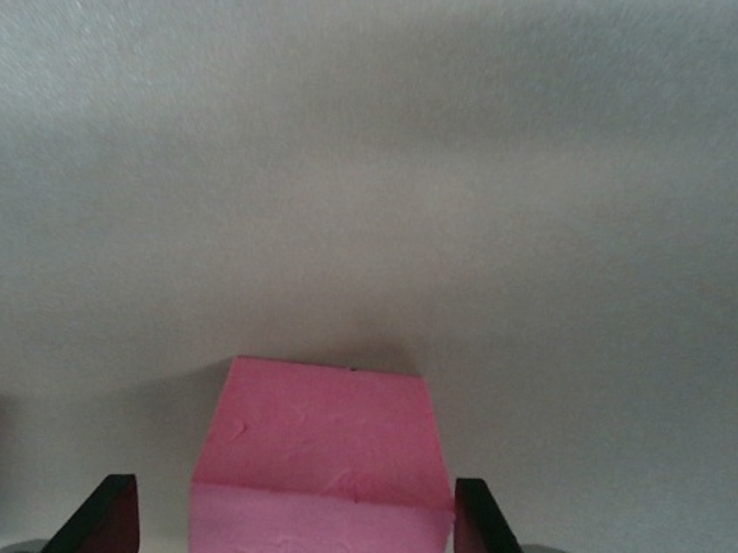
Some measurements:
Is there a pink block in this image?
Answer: Yes
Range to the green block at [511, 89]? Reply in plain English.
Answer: I can't see the green block here.
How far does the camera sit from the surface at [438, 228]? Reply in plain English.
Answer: From the viewpoint of this photo, the surface at [438, 228] is 6.6 inches away.
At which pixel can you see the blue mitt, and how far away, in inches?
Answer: I don't see any blue mitt in this image.
